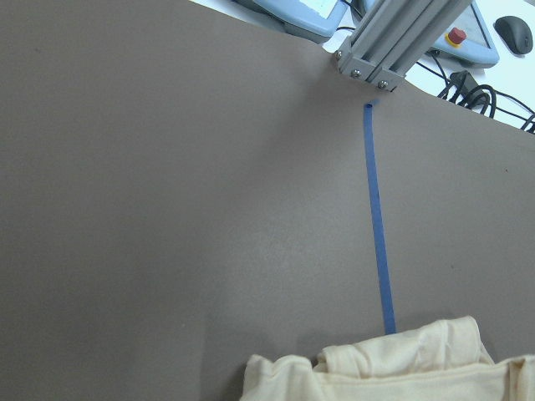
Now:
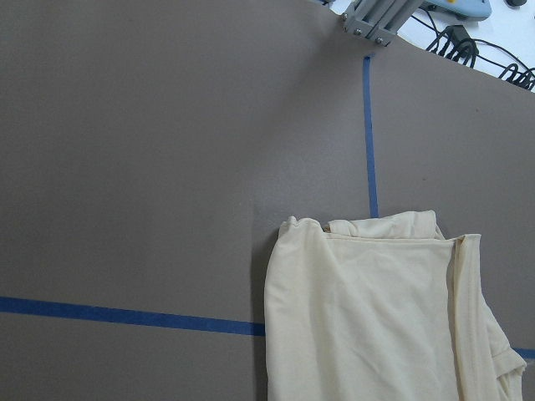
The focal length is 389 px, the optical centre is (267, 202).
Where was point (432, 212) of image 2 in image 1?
[472, 320]
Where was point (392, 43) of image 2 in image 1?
[399, 87]
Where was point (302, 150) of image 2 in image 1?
[282, 233]
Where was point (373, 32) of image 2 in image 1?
[375, 74]
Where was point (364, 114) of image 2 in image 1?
[367, 178]
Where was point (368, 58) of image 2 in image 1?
[369, 105]
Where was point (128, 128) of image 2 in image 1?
[6, 207]
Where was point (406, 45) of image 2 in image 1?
[416, 91]
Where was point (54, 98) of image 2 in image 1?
out of view
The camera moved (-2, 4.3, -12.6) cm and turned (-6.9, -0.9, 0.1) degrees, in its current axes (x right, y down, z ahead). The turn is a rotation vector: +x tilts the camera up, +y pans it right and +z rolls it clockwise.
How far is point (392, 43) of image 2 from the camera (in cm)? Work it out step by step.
Match in image 1: (399, 87)
Lens distortion: small
With the camera's turn undone = (399, 87) rotated by (6.9, 0.9, -0.1) degrees = (412, 33)
Parallax in x = 412 - 392 = 20 px
Pixels from centre = 412 - 267 = 145 px
Depth = (focal length * move right - pixels from centre * move ahead) / parallax = (389 * (-2) - 145 * (-12.6)) / 20 = (-778 - (-1827)) / 20 = 1049 / 20 = 52.5 cm
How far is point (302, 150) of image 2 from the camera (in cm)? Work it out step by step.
Match in image 1: (282, 233)
Lens distortion: small
With the camera's turn undone = (282, 233) rotated by (6.9, 0.9, -0.1) degrees = (288, 186)
Parallax in y = 186 - 150 = 36 px
Pixels from centre = 186 - 202 = -16 px
Depth = (focal length * move down - pixels from centre * move ahead) / parallax = (389 * 4.3 - (-16) * (-12.6)) / 36 = (1672.7 - 201.6) / 36 = 1471.1 / 36 = 40.9 cm
